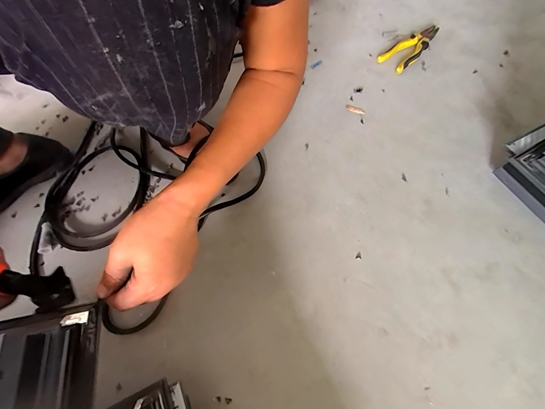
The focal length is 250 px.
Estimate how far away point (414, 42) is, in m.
0.61
